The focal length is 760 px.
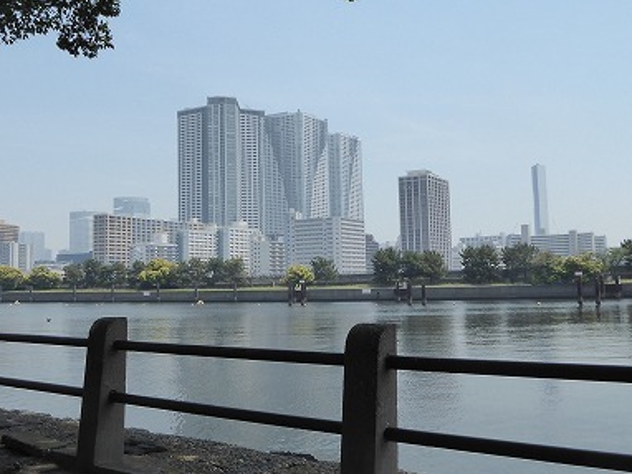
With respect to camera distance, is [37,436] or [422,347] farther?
[422,347]

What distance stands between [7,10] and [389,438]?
416 inches

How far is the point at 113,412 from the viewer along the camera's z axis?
5887 mm

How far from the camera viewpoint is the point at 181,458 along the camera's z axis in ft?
25.5

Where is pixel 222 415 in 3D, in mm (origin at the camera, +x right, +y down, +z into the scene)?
(-665, 1258, 5348)

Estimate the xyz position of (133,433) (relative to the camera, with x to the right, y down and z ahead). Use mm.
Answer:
(-2421, 2599, 9921)

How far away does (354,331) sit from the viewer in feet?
15.2

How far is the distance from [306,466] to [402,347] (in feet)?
123

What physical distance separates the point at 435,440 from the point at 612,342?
4616 centimetres

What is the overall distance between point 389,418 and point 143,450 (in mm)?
4150

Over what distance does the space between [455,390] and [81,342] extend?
22002mm

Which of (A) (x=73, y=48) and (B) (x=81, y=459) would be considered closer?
(B) (x=81, y=459)

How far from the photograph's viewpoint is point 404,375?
103 feet

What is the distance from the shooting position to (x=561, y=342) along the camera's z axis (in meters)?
47.8

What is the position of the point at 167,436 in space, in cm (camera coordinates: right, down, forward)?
(-192, 258, 973)

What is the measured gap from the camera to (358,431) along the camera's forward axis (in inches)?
175

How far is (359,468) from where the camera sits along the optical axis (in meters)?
4.44

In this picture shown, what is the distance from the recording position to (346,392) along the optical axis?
450 cm

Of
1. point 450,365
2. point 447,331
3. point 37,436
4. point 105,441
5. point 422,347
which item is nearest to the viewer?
point 450,365

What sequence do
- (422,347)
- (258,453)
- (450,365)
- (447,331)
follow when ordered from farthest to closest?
(447,331)
(422,347)
(258,453)
(450,365)

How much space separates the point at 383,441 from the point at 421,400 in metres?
20.3

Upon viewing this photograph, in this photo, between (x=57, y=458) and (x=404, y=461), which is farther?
(x=404, y=461)

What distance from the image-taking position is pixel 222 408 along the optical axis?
5.54m
